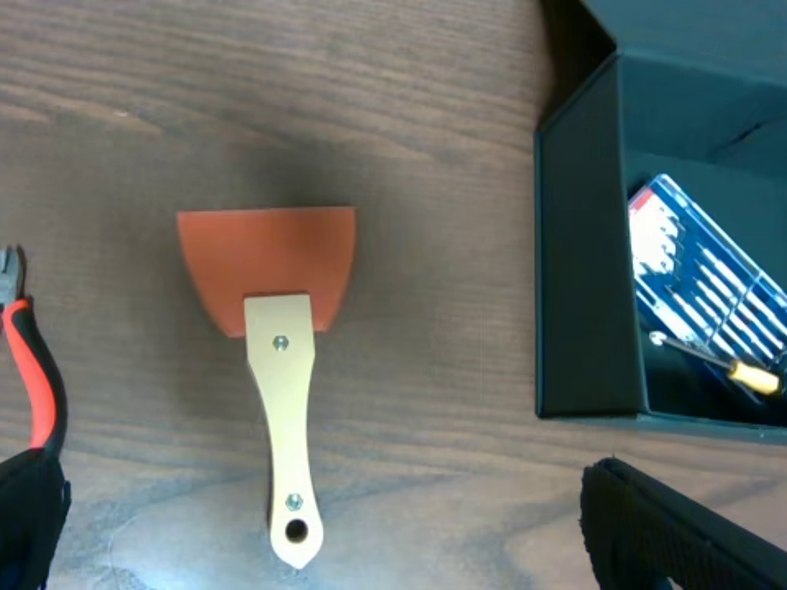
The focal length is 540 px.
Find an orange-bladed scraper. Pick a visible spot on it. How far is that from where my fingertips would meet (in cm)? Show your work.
Where the fingertips would meet: pixel (321, 485), depth: about 9.5 cm
Orange-bladed scraper: pixel (266, 254), depth: about 28.2 cm
Forward = object depth - fingertip depth = 28.2 - 9.5 = 18.7 cm
Right of the fingertips: about -3.1 cm
Down from the fingertips: about -5.6 cm
Distance = sqrt(forward^2 + right^2 + down^2) = sqrt(18.7^2 + (-3.1)^2 + (-5.6)^2) = 19.8 cm
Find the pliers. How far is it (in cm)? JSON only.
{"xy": [4, 305], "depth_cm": 25.6}
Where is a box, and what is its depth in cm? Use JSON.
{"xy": [707, 104], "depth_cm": 29.3}
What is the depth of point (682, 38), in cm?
28.5
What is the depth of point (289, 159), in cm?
30.9
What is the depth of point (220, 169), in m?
0.301
